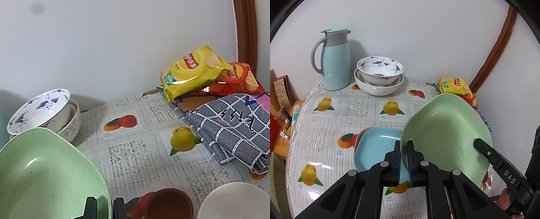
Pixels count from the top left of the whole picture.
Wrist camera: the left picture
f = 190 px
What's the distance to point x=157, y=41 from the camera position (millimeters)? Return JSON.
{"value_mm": 527}

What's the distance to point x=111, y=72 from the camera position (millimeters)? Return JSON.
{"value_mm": 537}

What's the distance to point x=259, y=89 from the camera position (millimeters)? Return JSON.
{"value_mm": 406}

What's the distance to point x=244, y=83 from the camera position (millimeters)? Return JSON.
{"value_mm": 423}

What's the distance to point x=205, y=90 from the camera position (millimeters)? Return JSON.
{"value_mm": 473}

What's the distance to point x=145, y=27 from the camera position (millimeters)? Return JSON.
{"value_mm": 499}

